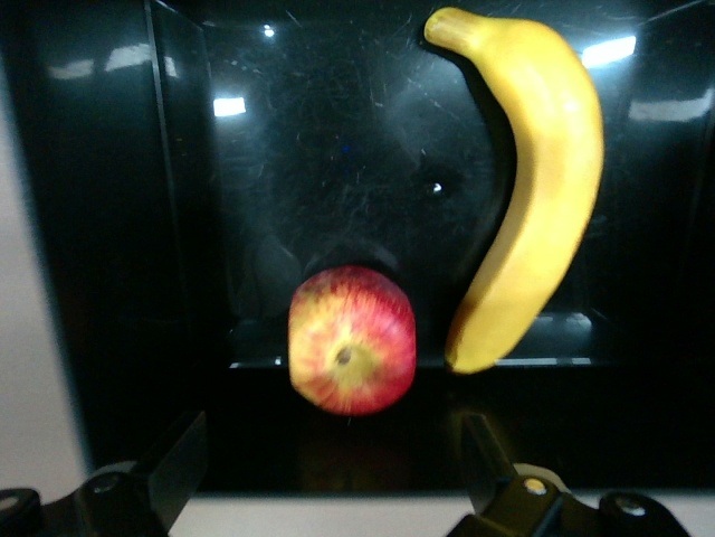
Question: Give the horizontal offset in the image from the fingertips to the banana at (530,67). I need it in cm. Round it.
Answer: Right: 9 cm

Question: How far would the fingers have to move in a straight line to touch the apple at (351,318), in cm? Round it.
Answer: Roughly 5 cm

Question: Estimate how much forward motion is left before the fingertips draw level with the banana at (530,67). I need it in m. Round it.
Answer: Roughly 0.04 m

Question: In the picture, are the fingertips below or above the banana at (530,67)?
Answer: Below

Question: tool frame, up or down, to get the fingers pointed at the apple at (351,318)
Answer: Up

